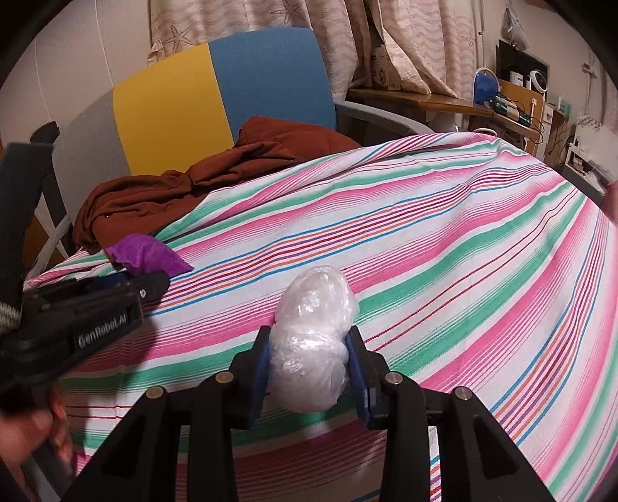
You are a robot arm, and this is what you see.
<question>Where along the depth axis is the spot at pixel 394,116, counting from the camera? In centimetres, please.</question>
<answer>50.0 centimetres.</answer>
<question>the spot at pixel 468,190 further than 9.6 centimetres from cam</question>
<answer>Yep.</answer>
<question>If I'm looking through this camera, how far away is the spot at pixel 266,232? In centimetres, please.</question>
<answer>20.1 centimetres.</answer>
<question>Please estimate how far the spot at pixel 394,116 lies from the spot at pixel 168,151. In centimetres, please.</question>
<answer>69.3 centimetres.</answer>
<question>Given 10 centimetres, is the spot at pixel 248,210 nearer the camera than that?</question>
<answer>Nope.</answer>
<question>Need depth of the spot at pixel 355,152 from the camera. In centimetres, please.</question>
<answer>25.9 centimetres.</answer>
